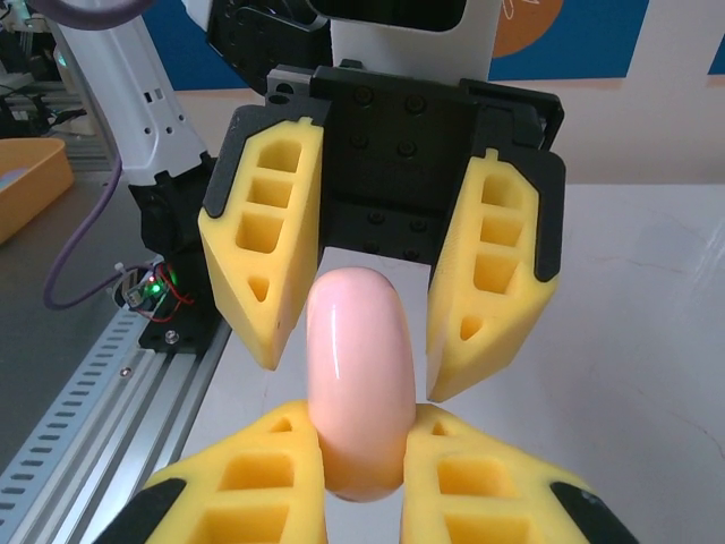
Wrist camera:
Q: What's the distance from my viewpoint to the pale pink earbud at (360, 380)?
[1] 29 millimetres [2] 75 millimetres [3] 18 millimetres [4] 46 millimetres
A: [2]
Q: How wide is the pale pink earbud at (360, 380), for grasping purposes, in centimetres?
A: 1.9 centimetres
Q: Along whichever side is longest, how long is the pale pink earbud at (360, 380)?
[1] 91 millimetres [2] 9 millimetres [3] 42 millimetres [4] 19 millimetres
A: [3]
